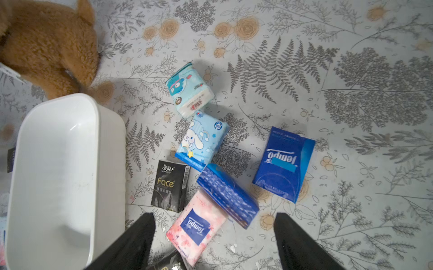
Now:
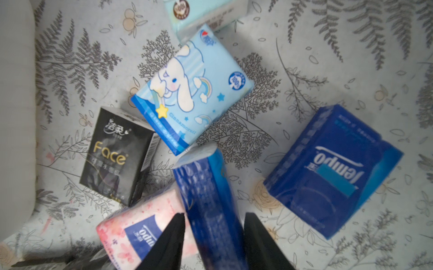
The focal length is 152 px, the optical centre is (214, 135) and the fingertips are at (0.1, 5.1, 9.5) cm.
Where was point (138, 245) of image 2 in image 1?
[189, 231]
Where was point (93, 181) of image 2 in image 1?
[158, 201]
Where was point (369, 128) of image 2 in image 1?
[290, 133]
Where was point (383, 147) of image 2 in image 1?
[302, 140]
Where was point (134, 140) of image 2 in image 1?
[177, 172]
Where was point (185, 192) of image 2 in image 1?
[204, 186]
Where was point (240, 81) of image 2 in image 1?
[219, 125]
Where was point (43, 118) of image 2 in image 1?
[128, 176]
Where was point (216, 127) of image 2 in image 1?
[218, 156]
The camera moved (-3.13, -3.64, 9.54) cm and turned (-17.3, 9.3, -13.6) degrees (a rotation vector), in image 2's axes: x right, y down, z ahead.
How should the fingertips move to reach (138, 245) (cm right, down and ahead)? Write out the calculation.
Match in image 1: (189, 231)
Lens distortion: small
Without the rotation = (189, 231) rotated by (17.3, -9.3, 13.6) degrees = (152, 169)
Shift in y = 169 - 245 = -76 px
Pixels from centre = 169 - 135 = 34 px
Depth = (focal length * move down - pixels from centre * move ahead) / shift = (152 * (-3.64) - 34 * 9.54) / (-76) = (-553.28 - 324.36) / (-76) = -877.64 / (-76) = 11.5 cm
Right of the camera ~ -5.8 cm
Down from the camera ~ 7.8 cm
From the fingertips = (right, down, depth) - fingertips = (-5.8, 7.8, 11.5) - (0.1, 5.1, 9.5) = (-5.9, 2.7, 2.0) cm
Between the fingers? no
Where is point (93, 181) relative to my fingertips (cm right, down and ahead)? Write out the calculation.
Match in image 1: (158, 201)
Lens distortion: small, but non-square pixels can throw off triangulation
Depth by eye ~ 12.0 cm
Right of the camera ~ -9.6 cm
Down from the camera ~ 3.4 cm
From the fingertips = (right, down, depth) - fingertips = (-9.6, 3.4, 12.0) - (0.1, 5.1, 9.5) = (-9.7, -1.7, 2.5) cm
Between the fingers? no
